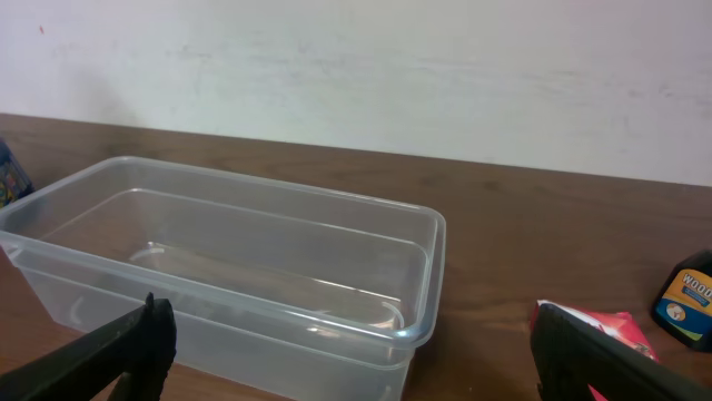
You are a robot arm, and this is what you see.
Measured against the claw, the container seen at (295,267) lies left.
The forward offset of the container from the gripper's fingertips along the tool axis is 21.6 cm.
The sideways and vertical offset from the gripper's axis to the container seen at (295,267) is 5.7 cm to the left and 13.3 cm down.
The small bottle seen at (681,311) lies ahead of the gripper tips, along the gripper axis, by 16.0 cm.
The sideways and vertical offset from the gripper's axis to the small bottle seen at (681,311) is 26.9 cm to the right and 13.5 cm down.
